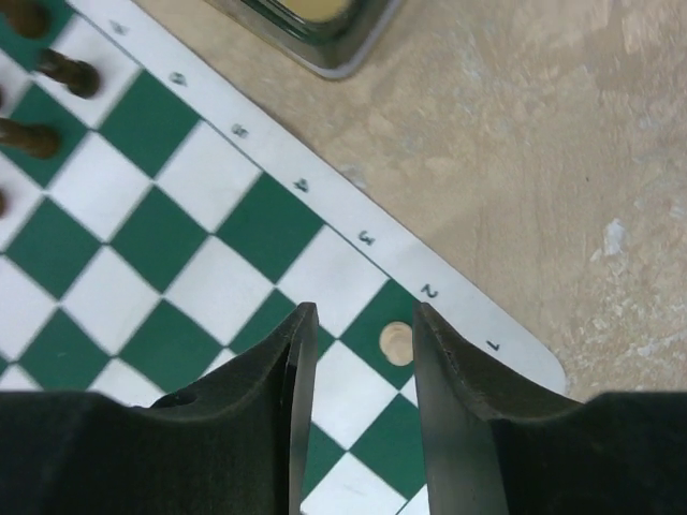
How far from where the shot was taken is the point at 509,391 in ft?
0.25

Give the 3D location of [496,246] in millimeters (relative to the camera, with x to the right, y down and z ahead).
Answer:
(68, -5, 204)

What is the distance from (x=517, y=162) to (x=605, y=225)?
0.158 feet

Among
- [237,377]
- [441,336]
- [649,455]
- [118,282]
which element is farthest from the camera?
[118,282]

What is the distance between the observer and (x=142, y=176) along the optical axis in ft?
0.71

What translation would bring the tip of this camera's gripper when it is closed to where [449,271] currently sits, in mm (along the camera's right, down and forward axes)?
(40, -11, 56)

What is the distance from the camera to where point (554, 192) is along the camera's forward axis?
0.20m

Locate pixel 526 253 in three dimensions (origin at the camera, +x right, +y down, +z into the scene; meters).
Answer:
(0.081, -0.002, 0.203)

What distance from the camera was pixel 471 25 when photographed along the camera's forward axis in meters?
0.20

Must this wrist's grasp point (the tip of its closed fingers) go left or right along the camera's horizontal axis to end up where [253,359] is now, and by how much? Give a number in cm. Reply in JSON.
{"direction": "left", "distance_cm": 2.5}

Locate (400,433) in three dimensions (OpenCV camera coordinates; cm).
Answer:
(2.6, 8.1, 21.0)

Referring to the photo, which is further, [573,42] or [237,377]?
[573,42]

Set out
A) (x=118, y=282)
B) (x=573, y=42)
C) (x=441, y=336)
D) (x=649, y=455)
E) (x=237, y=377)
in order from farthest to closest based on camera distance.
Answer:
(x=118, y=282) > (x=573, y=42) > (x=441, y=336) > (x=237, y=377) > (x=649, y=455)

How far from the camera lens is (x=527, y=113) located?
0.20 metres

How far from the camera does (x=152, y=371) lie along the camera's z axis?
0.722 feet

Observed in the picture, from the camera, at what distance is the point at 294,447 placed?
10.0 centimetres

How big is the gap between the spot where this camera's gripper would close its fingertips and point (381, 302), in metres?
0.06

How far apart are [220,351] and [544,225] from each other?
0.16 meters

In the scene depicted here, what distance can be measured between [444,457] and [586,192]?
0.16 meters

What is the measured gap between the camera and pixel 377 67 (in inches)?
8.13

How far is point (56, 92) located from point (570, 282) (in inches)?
9.79

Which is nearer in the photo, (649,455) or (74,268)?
(649,455)

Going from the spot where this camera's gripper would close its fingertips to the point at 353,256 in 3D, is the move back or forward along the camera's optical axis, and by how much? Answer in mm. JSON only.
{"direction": "forward", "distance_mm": 60}

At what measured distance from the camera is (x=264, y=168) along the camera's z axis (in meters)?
0.21

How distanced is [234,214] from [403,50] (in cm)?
10.4

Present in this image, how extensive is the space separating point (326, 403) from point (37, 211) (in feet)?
0.53

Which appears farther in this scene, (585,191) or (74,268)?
(74,268)
